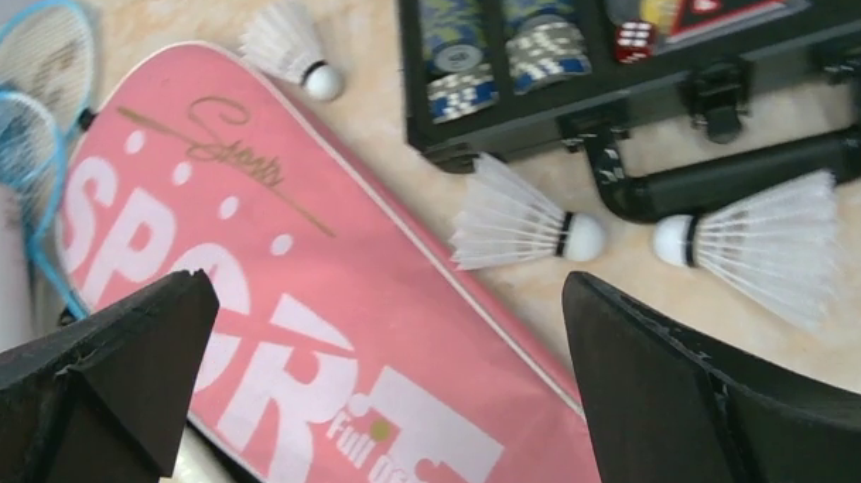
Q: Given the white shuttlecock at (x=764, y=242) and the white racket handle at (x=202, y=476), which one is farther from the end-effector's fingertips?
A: white racket handle
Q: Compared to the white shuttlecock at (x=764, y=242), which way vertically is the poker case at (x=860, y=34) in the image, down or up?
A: up
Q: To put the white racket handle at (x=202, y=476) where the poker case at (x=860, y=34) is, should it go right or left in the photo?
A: right
